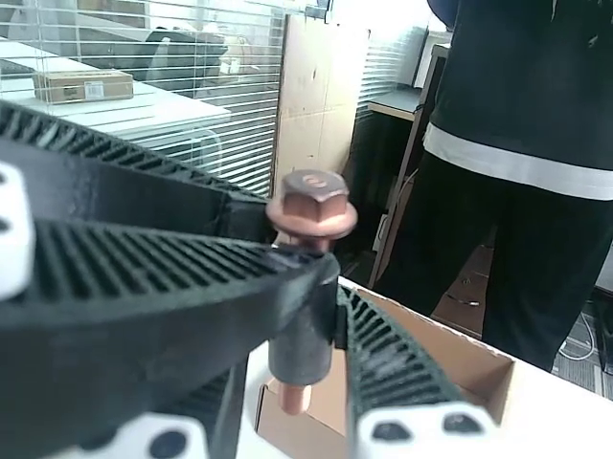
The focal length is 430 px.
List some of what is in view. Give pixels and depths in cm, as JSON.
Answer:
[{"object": "sleeve", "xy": [301, 352], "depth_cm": 12.5}, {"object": "box", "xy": [451, 361], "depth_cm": 38.2}]

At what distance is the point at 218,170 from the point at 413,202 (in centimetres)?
45.4

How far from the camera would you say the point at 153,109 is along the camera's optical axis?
2.728 ft

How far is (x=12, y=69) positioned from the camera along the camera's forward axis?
639 mm

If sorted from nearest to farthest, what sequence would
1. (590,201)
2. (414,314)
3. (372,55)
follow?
(414,314), (590,201), (372,55)

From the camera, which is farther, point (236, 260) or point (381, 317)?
point (381, 317)

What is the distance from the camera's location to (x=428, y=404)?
8.1 cm

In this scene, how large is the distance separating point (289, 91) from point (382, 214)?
0.937 metres

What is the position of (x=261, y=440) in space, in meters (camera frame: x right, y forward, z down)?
(-0.039, 0.312, 0.152)

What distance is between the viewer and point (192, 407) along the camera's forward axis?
0.081 m

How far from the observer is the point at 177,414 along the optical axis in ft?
0.255

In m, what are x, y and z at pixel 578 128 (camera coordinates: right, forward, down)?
(0.396, 0.652, -0.152)

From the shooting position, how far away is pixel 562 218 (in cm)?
74.0

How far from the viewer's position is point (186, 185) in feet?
0.324

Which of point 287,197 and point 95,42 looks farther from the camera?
point 95,42

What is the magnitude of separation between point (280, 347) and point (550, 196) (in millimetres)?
737

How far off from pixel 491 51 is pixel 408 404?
0.729 m

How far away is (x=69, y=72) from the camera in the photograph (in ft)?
2.274
